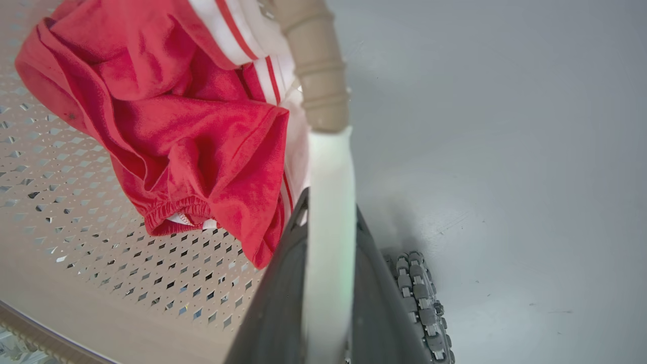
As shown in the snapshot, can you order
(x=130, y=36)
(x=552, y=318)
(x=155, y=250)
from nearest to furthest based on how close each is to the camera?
(x=130, y=36), (x=155, y=250), (x=552, y=318)

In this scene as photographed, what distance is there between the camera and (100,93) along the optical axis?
0.529 feet

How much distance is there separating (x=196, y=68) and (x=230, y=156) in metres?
0.060

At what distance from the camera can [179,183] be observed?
179 mm

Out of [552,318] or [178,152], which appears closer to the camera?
[178,152]

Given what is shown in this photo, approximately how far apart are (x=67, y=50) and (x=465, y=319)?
584mm

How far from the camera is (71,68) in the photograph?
0.156 metres

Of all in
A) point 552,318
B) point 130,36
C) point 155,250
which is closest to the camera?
point 130,36

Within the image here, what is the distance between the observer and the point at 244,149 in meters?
0.158

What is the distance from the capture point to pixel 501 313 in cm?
39.8

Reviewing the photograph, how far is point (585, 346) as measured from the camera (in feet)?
1.251

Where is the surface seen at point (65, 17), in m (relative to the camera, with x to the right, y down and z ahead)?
(-0.161, -0.103, 0.145)

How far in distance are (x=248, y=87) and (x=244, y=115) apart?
0.071 feet

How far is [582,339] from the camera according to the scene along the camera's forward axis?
1.246ft

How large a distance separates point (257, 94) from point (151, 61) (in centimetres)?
6.4

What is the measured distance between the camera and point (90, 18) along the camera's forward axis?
0.472ft

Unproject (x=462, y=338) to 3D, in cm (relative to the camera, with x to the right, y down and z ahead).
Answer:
(25.1, 28.2, 43.2)

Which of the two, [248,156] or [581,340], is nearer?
[248,156]

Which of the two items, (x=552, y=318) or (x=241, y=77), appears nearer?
(x=241, y=77)

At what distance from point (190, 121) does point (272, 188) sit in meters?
0.070

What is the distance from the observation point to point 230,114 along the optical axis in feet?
0.524

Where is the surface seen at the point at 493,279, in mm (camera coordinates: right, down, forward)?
(267, 154, 378)

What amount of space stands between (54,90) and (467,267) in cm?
51.2
